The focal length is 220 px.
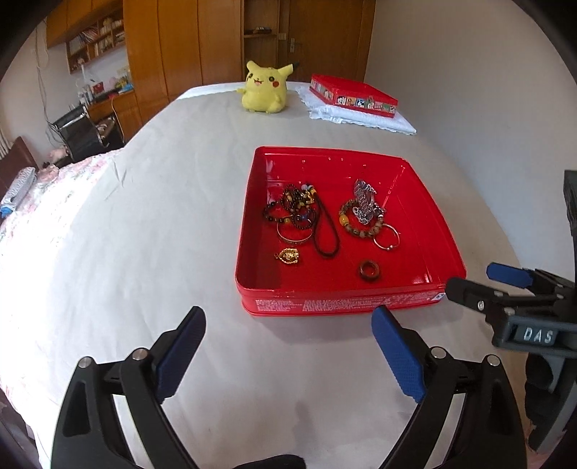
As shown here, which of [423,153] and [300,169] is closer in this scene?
[300,169]

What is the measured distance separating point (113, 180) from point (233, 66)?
175.6cm

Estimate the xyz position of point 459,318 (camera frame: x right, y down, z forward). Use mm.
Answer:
(236, 100, 226)

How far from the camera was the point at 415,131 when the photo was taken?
55.9 cm

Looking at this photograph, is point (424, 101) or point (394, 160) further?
point (424, 101)

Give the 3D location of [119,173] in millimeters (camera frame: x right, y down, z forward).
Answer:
(-383, -164, 373)

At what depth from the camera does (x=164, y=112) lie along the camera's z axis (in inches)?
23.23

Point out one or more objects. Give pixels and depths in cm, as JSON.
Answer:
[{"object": "bed", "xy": [144, 235], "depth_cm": 28.0}]

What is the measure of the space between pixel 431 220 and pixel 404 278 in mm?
91

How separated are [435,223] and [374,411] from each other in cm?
24.4

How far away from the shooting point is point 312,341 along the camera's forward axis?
21.4 cm

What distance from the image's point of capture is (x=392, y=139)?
0.519 m

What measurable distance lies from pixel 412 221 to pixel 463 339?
0.198 metres

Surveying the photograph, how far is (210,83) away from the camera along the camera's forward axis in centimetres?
150.5

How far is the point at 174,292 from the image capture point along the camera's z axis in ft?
0.769

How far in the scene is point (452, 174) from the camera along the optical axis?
0.448m

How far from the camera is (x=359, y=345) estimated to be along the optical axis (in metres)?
0.212

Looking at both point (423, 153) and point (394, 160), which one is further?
point (423, 153)
